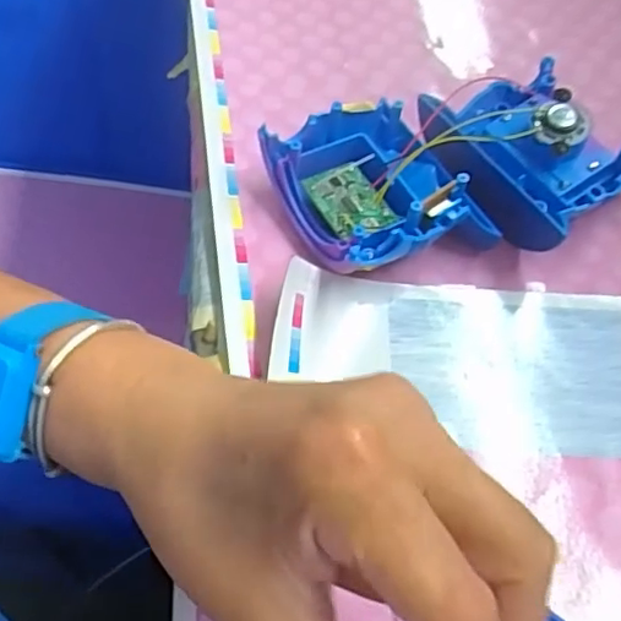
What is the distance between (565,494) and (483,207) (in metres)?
0.128

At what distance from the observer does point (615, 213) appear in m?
0.358

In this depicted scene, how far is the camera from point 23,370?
0.225 metres

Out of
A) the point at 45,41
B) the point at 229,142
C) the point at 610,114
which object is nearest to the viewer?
the point at 229,142

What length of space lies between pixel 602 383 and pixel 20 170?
79.6cm

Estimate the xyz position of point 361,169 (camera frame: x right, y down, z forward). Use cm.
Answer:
(2.4, -6.5, 33.3)

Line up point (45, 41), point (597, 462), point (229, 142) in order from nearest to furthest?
1. point (597, 462)
2. point (229, 142)
3. point (45, 41)

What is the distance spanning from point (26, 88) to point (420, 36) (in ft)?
1.870

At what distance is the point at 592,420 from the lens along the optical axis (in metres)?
0.302

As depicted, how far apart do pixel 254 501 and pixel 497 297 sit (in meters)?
0.186

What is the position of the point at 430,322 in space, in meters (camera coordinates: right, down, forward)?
(0.053, 0.005, 0.318)

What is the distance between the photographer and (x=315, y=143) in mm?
333

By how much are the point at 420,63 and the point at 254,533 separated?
1.016 feet

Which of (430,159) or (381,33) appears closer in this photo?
(430,159)

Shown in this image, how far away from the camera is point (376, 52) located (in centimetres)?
41.2

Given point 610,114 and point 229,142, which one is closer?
point 229,142

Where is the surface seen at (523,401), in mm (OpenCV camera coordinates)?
(89, 38, 304)

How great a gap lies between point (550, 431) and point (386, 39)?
0.244 meters

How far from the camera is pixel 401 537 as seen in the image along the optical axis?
16.5cm

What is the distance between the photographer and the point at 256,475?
0.591 ft

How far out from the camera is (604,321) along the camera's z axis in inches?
12.89

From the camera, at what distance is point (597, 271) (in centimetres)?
34.1

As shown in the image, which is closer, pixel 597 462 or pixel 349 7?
pixel 597 462
